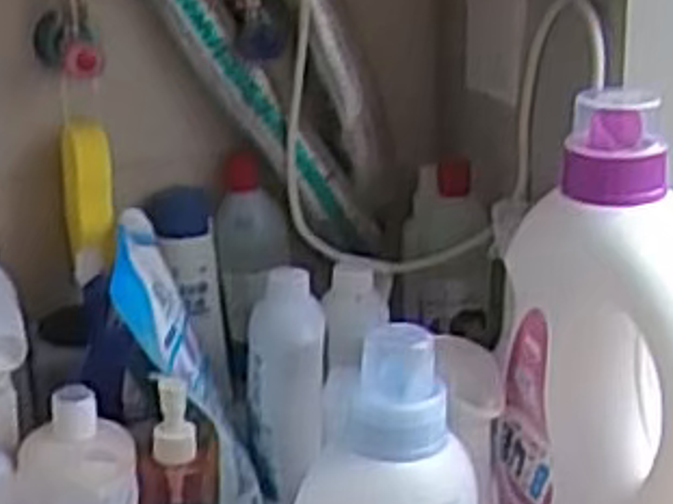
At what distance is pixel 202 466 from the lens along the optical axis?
2.742ft

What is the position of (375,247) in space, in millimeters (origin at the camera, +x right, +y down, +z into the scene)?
(32, -4, 1038)

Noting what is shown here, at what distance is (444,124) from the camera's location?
102.1cm

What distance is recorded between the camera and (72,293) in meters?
1.041

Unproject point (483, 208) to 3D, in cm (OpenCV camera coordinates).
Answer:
(11.4, -3.3, 97.7)

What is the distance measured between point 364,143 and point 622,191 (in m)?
0.372

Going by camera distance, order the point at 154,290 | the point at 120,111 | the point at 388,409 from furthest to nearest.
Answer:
the point at 120,111 → the point at 154,290 → the point at 388,409

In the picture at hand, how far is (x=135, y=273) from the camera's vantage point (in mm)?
899

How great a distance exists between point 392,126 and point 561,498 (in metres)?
0.424

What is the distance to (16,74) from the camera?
3.274 ft

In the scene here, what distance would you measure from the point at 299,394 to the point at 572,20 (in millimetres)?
326

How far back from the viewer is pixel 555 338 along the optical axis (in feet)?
2.434

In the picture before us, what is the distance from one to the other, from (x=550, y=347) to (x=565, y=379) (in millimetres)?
21

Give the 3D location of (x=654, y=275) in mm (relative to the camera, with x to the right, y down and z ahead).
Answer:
(174, 13, 694)

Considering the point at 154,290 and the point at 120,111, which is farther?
the point at 120,111

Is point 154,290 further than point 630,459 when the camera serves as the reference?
Yes

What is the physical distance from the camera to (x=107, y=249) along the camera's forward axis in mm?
985

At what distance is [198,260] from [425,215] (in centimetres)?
19.5

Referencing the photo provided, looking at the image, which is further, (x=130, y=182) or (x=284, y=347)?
(x=130, y=182)

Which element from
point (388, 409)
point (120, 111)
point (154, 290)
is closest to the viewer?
point (388, 409)

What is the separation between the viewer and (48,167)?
103.0 cm

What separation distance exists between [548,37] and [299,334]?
28.1 cm

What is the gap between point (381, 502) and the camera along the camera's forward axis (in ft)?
2.199
